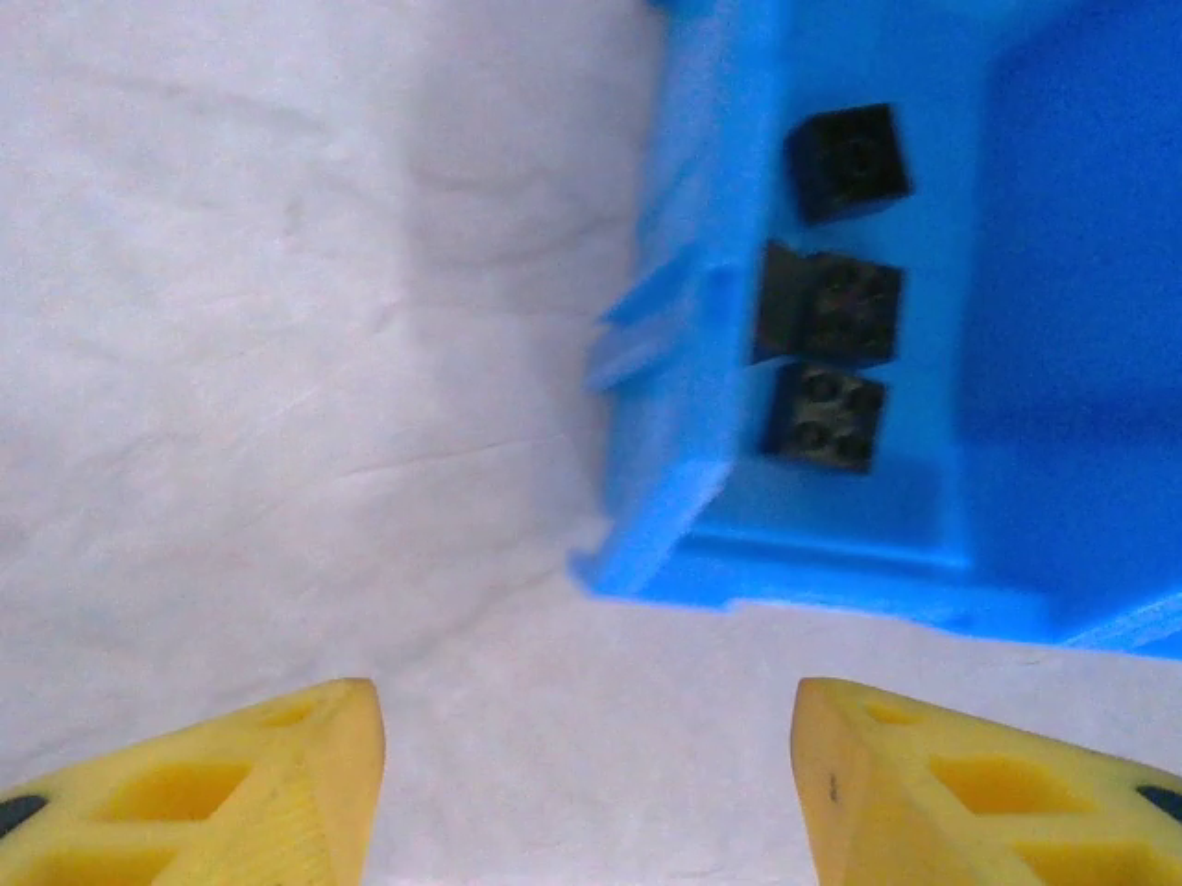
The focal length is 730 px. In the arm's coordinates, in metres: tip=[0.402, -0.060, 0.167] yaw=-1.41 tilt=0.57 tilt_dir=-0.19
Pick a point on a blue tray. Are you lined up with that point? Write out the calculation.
Blue tray: at (675, 370)
Spot straight below the gripper: (485, 588)
Gap right in the image ~ 0.027 m
Gap up in the image ~ 0.053 m
Image right, in the arm's axes = (cos(yaw), sin(yaw)) = (cos(-1.41), sin(-1.41)) = (0.160, -0.987)
Image up, in the arm's axes = (-sin(yaw), cos(yaw)) = (0.987, 0.160)
Move = gap right * image right + gap up * image up = 0.027 * (0.160, -0.987) + 0.053 * (0.987, 0.160) = (0.057, -0.018) m
New position = tip + move = (0.402, -0.060) + (0.057, -0.018) = (0.459, -0.078) m
Distance to move = sqrt(0.057**2 + (-0.018)**2) = 0.060 m
Lined up (within 0.02 m)? 0.060 >= 0.02, so no
